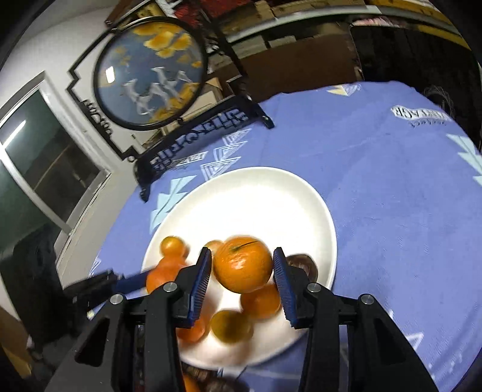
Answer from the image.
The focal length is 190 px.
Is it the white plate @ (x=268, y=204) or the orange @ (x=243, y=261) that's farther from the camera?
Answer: The white plate lies farther out.
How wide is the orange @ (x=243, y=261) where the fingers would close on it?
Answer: Something like 3.8 cm.
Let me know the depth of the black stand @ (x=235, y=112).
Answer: I'd say 44.0 cm.
